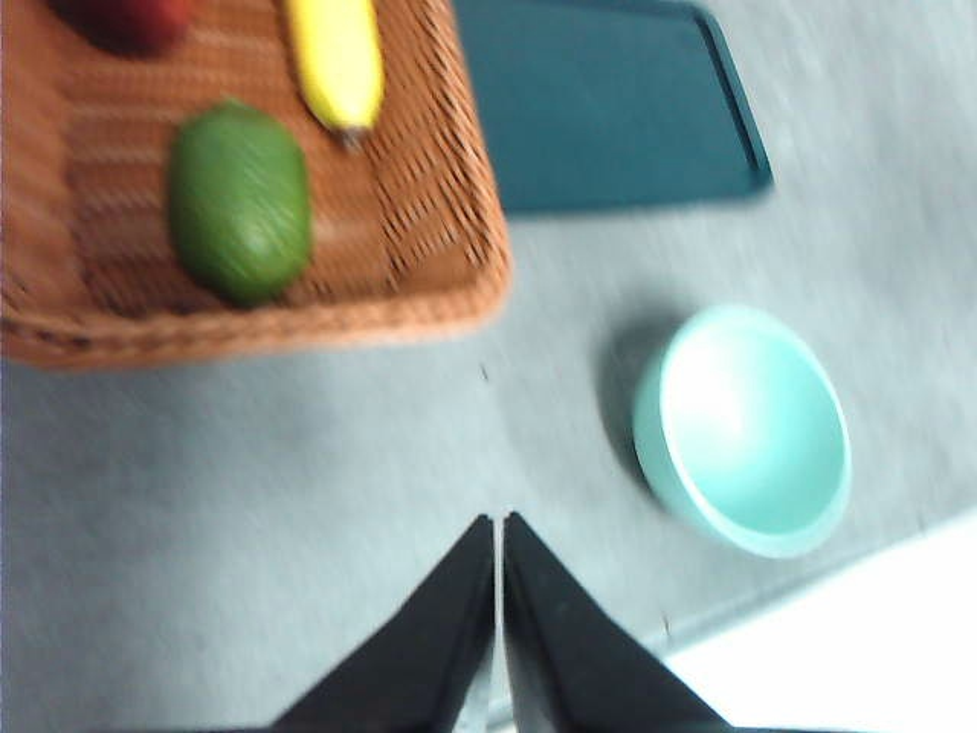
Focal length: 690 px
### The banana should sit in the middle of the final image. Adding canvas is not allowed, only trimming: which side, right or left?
Right

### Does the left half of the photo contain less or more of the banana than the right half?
More

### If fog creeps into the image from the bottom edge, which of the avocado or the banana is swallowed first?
The avocado

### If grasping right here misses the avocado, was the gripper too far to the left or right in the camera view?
Right

